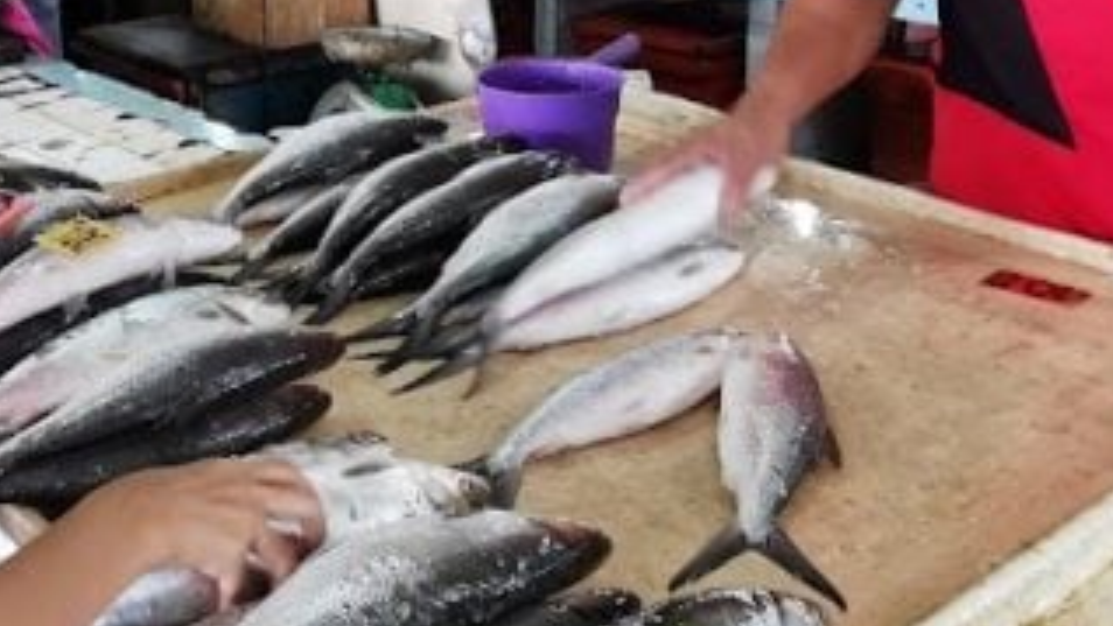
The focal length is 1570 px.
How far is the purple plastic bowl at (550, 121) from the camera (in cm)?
220.9
